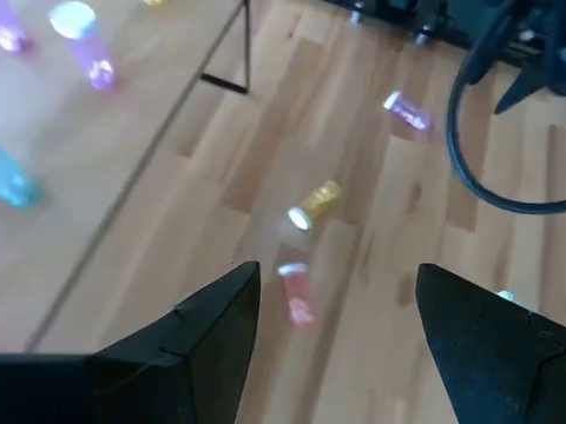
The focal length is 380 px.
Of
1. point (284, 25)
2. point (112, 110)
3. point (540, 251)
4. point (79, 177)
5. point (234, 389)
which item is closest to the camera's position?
point (234, 389)

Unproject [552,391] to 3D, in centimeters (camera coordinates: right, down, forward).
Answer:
(4.0, 2.7, 5.3)

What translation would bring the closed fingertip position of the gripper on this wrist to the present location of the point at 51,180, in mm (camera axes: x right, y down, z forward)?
(-184, -42, 177)

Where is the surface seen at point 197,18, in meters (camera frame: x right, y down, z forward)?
(-0.077, -0.176, 0.353)

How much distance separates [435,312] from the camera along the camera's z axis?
3.58 inches

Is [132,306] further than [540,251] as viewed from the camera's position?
No

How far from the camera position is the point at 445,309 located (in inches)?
3.38

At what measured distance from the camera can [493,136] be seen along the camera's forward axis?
0.509 m

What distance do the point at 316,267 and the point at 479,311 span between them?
0.354m

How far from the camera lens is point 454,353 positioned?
8.2cm

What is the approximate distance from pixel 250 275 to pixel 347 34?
55.4 centimetres

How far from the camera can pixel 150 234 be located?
1.403ft

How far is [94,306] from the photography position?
1.301 ft

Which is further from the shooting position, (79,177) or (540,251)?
(540,251)

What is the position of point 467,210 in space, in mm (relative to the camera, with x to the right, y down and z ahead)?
(231, -2, 462)

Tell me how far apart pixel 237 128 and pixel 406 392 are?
35.9 centimetres

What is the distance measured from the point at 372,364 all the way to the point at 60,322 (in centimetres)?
31.5

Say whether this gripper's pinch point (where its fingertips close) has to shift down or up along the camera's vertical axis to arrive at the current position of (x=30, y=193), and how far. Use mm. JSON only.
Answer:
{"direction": "up", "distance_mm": 33}

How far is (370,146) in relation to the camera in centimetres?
48.9

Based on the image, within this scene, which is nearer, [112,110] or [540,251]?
[112,110]

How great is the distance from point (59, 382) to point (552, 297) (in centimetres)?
52.2

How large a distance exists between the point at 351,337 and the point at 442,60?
1.403 ft

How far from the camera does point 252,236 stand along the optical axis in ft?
1.422

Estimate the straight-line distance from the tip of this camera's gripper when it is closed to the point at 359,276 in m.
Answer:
0.326

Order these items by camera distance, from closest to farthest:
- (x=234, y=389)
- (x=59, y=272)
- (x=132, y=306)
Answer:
1. (x=234, y=389)
2. (x=59, y=272)
3. (x=132, y=306)

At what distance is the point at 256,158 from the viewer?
472 mm

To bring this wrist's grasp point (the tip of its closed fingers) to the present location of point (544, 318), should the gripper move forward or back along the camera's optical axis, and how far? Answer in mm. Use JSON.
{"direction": "back", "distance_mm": 41}
